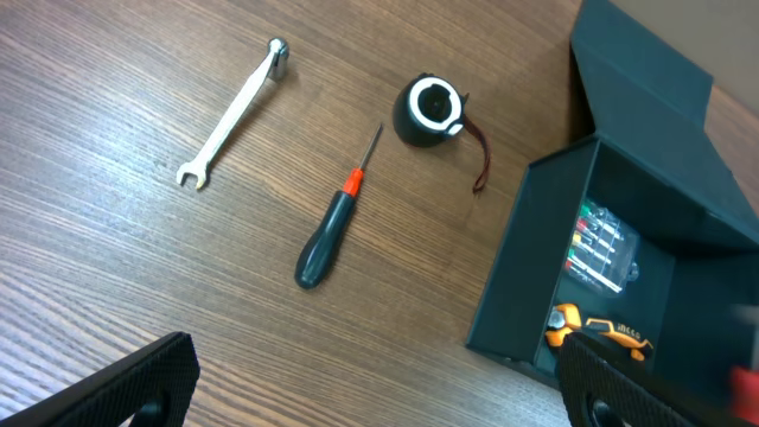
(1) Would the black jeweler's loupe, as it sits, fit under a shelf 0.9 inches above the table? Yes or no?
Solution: no
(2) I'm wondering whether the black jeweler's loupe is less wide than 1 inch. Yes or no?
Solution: no
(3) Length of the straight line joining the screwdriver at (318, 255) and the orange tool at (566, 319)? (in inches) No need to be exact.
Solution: Around 9 inches, point to point.
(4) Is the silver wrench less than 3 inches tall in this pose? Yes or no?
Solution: yes
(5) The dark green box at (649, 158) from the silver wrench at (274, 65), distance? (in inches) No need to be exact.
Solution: About 12 inches apart.
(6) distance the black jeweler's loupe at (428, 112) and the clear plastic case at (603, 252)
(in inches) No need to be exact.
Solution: About 8 inches.
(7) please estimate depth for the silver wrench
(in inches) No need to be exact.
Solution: Depth: 11 inches.
